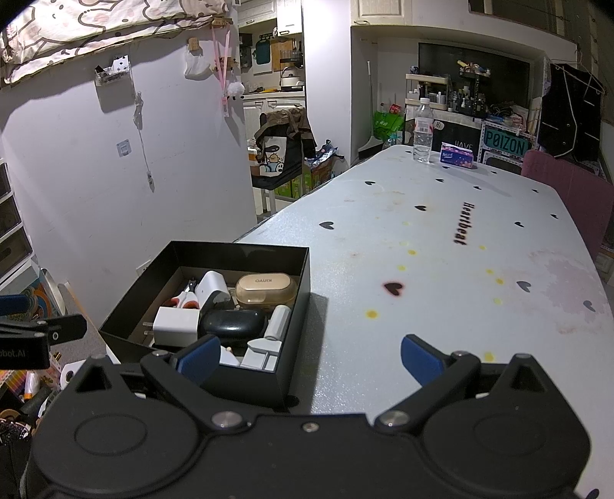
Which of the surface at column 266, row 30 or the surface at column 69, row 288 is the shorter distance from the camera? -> The surface at column 69, row 288
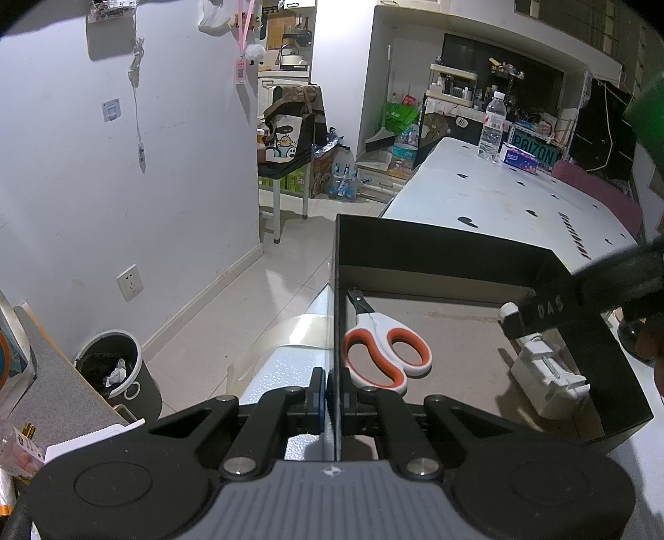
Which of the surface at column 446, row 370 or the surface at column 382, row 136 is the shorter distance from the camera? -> The surface at column 446, row 370
